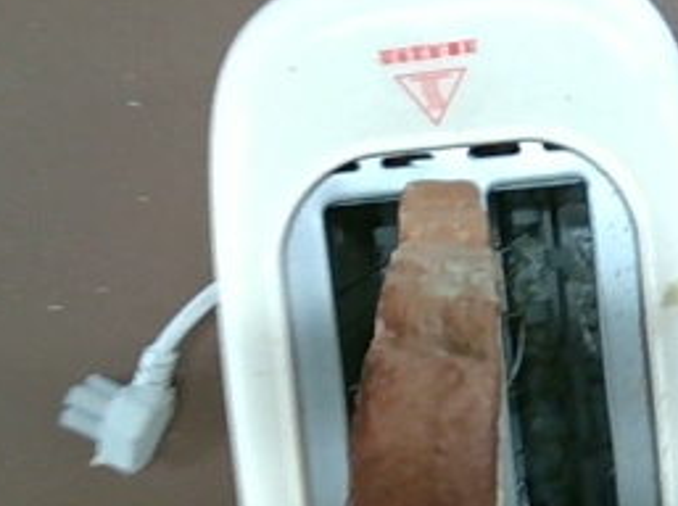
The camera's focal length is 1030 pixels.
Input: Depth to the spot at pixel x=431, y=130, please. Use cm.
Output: Approximately 25.2 centimeters.
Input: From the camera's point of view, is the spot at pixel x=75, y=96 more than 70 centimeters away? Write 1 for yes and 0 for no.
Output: 0
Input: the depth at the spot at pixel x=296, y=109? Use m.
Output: Its depth is about 0.256 meters.
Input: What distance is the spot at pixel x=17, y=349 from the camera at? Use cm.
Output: The camera is 45.4 centimeters from the spot at pixel x=17, y=349.
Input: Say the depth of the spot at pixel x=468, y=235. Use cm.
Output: It's roughly 18.2 centimeters from the lens.
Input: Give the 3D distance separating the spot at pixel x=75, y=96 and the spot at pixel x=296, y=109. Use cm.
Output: Straight line: 20.9 centimeters.
